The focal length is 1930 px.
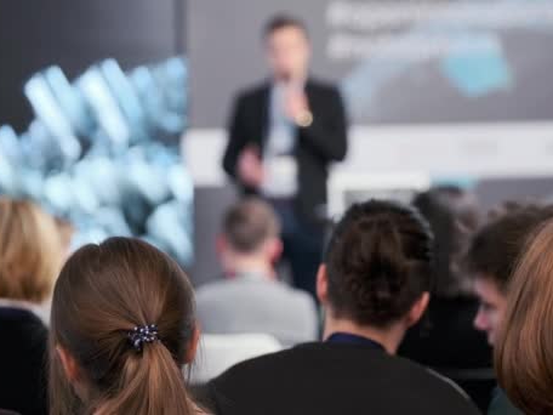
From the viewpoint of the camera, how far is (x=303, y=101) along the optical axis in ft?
35.3

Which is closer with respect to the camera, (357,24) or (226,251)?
(226,251)

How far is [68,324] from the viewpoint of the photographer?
289 cm

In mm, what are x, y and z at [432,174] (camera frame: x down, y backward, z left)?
(-195, -11227, -909)

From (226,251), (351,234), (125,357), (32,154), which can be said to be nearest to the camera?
(125,357)

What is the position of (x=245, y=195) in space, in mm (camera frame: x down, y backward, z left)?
(-64, -10730, 172)

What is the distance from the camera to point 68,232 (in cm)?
675

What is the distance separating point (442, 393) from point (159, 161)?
7368 mm

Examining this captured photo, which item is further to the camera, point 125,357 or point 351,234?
point 351,234

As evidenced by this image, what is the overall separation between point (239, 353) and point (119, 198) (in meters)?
5.63

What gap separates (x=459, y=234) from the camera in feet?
18.0

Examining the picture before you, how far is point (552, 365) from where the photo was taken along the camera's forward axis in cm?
255

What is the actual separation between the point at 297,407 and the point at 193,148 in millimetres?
7495

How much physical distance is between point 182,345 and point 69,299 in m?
0.19

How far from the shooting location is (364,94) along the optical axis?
36.4 ft

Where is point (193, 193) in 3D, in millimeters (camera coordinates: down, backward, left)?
(-78, -10796, 465)

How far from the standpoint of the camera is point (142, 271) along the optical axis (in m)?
2.88

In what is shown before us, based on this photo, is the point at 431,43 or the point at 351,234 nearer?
the point at 351,234

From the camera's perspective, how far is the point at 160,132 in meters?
10.7

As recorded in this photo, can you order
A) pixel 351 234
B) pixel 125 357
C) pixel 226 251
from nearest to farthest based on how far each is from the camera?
pixel 125 357, pixel 351 234, pixel 226 251

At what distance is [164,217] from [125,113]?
0.62 m

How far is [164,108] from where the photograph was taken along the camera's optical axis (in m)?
10.7

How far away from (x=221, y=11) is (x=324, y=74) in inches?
27.4
